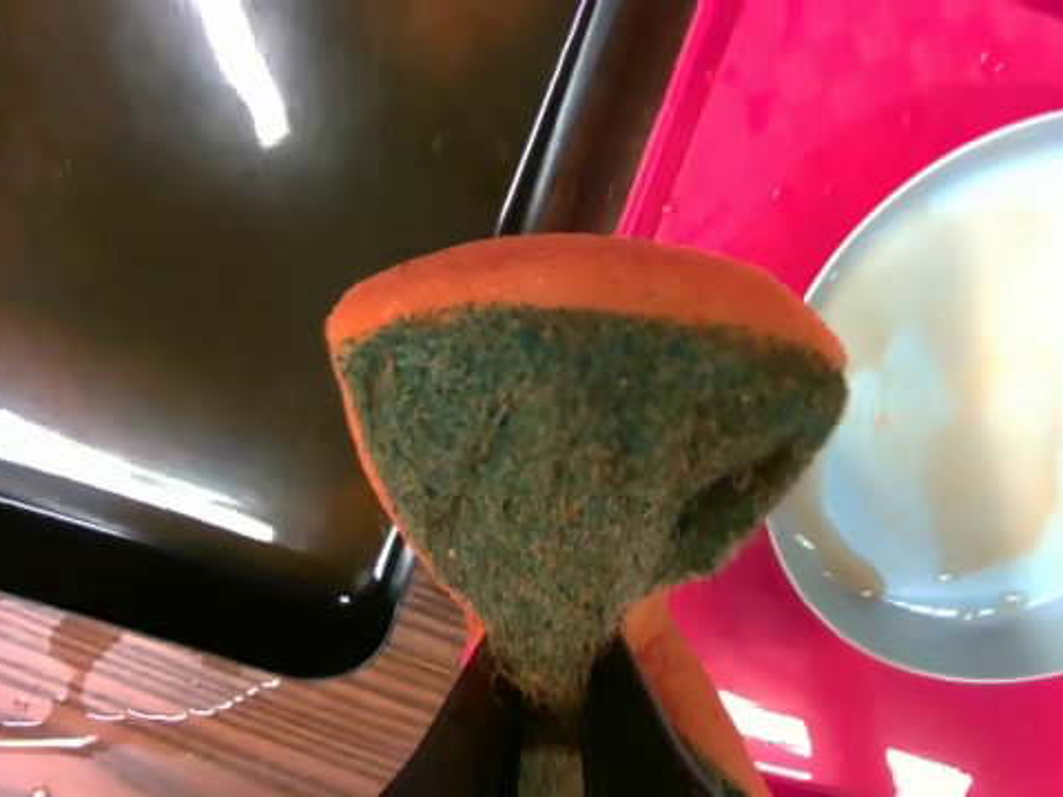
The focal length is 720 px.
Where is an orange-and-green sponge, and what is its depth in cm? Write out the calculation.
Pixel: (590, 443)
Edge pixels: (415, 547), (708, 254)
Apparent span = √((708 - 415)² + (547 - 254)²) = 414 px
Real span ≈ 4.7 cm
Depth = focal length × real span / apparent span = 720 × 4.7 / 414 = 8.2 cm
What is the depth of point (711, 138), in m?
0.212
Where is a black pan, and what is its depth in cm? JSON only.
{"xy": [180, 264], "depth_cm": 21.6}
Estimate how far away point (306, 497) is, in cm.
23.9
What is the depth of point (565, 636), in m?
0.078
